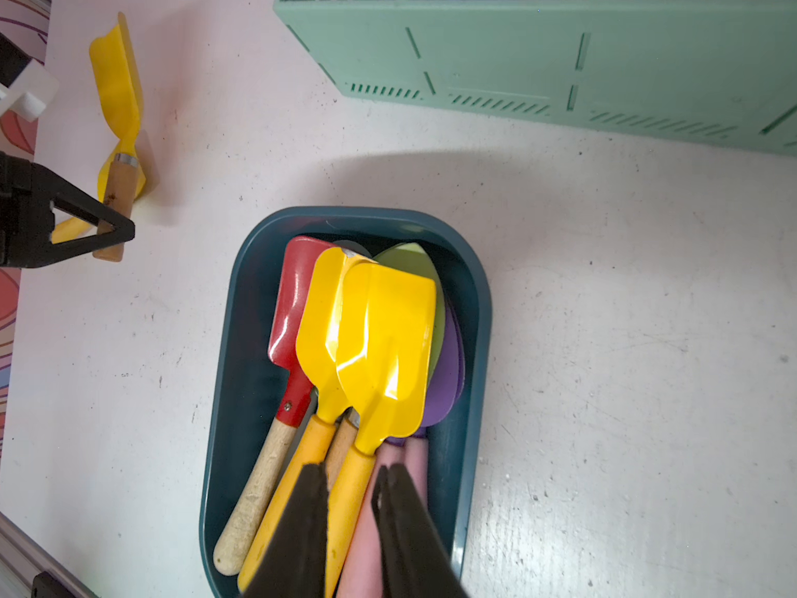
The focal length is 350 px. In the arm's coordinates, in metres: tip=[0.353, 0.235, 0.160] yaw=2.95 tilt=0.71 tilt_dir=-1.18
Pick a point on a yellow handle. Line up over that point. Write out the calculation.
Yellow handle: at (320, 430)
Spot straight below the gripper: (362, 484)
Offset right in the picture ~ -0.079 m
Offset up in the picture ~ -0.020 m, ignoring height (the point only appears above the landing spot because of the viewpoint)
Picture right, in the arm's axes = (cos(yaw), sin(yaw)) = (cos(2.95), sin(2.95)) = (-0.982, 0.190)
Picture up, in the arm's axes = (-sin(yaw), cos(yaw)) = (-0.190, -0.982)
Move = offset right * picture right + offset up * picture up = -0.079 * (-0.982, 0.190) + (-0.020) * (-0.190, -0.982) = (0.081, 0.005) m
Target = tip + move = (0.353, 0.235) + (0.081, 0.005) = (0.434, 0.240) m
Distance to move = sqrt(0.081**2 + 0.005**2) = 0.081 m
Lined up before the move (within 0.02 m)? 0.081 >= 0.02, so no
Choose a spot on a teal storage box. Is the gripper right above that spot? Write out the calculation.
Teal storage box: at (752, 71)
Spot straight below the gripper: (362, 484)
Offset right in the picture ~ 0.124 m
Offset up in the picture ~ 0.132 m
Picture right, in the arm's axes = (cos(yaw), sin(yaw)) = (cos(2.95), sin(2.95)) = (-0.982, 0.190)
Picture up, in the arm's axes = (-sin(yaw), cos(yaw)) = (-0.190, -0.982)
Move = offset right * picture right + offset up * picture up = 0.124 * (-0.982, 0.190) + 0.132 * (-0.190, -0.982) = (-0.147, -0.106) m
Target = tip + move = (0.353, 0.235) + (-0.147, -0.106) = (0.206, 0.129) m
Distance to move = sqrt((-0.147)**2 + (-0.106)**2) = 0.181 m
Lined up (within 0.02 m)? 0.181 >= 0.02, so no
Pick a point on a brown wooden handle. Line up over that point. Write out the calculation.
Brown wooden handle: at (123, 175)
Spot straight below the gripper: (362, 484)
Offset right in the picture ~ -0.296 m
Offset up in the picture ~ 0.171 m
Picture right, in the arm's axes = (cos(yaw), sin(yaw)) = (cos(2.95), sin(2.95)) = (-0.982, 0.190)
Picture up, in the arm's axes = (-sin(yaw), cos(yaw)) = (-0.190, -0.982)
Move = offset right * picture right + offset up * picture up = -0.296 * (-0.982, 0.190) + 0.171 * (-0.190, -0.982) = (0.258, -0.224) m
Target = tip + move = (0.353, 0.235) + (0.258, -0.224) = (0.611, 0.011) m
Distance to move = sqrt(0.258**2 + (-0.224)**2) = 0.342 m
Lined up before the move (within 0.02 m)? 0.342 >= 0.02, so no
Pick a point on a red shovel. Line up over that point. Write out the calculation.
Red shovel: at (302, 253)
Spot straight below the gripper: (362, 484)
Offset right in the picture ~ -0.092 m
Offset up in the picture ~ 0.086 m
Picture right, in the arm's axes = (cos(yaw), sin(yaw)) = (cos(2.95), sin(2.95)) = (-0.982, 0.190)
Picture up, in the arm's axes = (-sin(yaw), cos(yaw)) = (-0.190, -0.982)
Move = offset right * picture right + offset up * picture up = -0.092 * (-0.982, 0.190) + 0.086 * (-0.190, -0.982) = (0.074, -0.102) m
Target = tip + move = (0.353, 0.235) + (0.074, -0.102) = (0.427, 0.133) m
Distance to move = sqrt(0.074**2 + (-0.102)**2) = 0.126 m
Lined up before the move (within 0.02 m)? 0.126 >= 0.02, so no
